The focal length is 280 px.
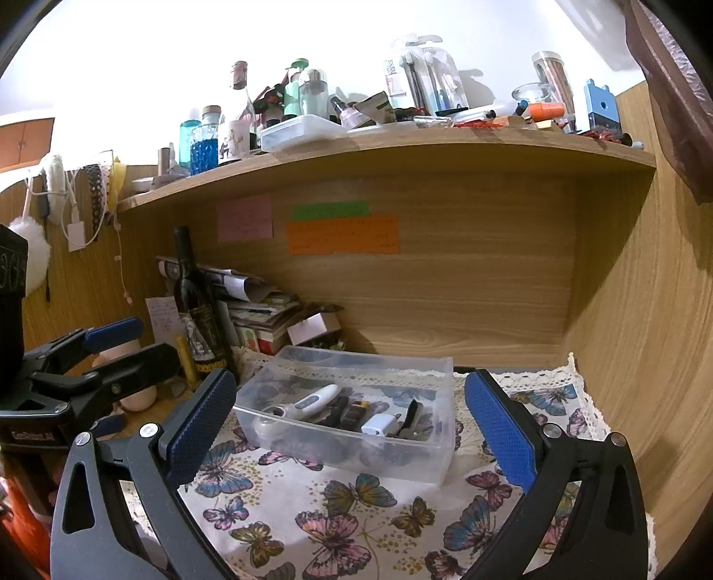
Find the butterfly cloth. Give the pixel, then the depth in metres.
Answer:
[356,512], 0.206 metres

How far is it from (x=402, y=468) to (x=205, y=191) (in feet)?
1.344

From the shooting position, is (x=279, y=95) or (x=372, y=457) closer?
(x=372, y=457)

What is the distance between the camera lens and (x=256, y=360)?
0.428m

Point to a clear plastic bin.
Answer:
(441,450)

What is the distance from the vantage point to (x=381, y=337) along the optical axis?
18.98 inches

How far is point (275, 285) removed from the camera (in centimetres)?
50.8

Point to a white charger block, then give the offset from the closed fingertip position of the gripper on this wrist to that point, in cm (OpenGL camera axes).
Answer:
(379, 424), offset (3.0, -10.5, -15.5)

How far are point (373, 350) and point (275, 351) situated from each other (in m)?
0.175

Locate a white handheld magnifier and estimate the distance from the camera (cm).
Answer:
(307,403), 34.7 cm

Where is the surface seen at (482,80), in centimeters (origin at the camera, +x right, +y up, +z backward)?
(21.2, 34.9, -30.3)

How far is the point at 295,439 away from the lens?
260 millimetres

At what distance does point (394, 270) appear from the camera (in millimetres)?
437

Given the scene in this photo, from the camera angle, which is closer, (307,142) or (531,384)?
(307,142)

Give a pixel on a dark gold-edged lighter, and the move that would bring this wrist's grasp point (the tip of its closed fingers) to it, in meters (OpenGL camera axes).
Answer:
[354,412], offset (0.004, -0.115, -0.211)

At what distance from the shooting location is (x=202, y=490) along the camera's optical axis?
21.7 centimetres

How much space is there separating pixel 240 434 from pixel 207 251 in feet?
1.283

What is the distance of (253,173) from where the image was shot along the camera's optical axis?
0.836ft

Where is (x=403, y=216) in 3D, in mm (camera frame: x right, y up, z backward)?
(79, 124, -405)

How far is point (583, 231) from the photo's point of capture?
292 millimetres

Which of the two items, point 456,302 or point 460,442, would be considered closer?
point 460,442

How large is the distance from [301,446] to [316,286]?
0.287 metres

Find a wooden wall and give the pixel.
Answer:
(646, 356)
